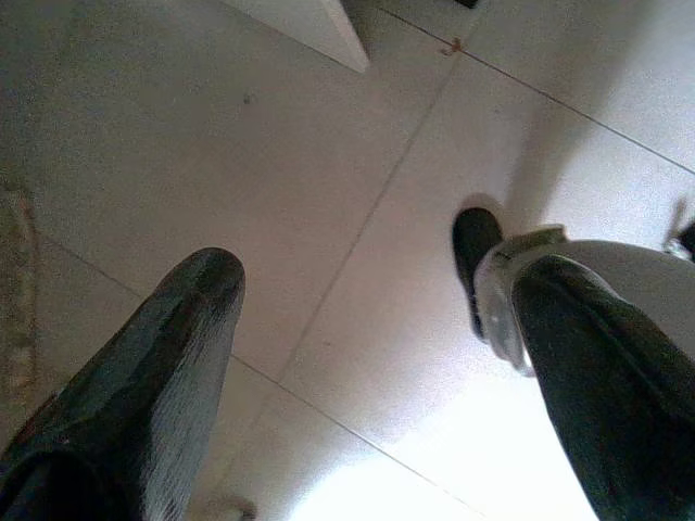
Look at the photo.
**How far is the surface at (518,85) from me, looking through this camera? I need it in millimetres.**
573

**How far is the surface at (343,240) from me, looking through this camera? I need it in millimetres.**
640

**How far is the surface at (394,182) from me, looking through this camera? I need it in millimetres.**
616

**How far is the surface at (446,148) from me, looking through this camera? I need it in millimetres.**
597

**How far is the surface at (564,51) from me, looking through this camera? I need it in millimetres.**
560

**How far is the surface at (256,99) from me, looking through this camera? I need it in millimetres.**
634

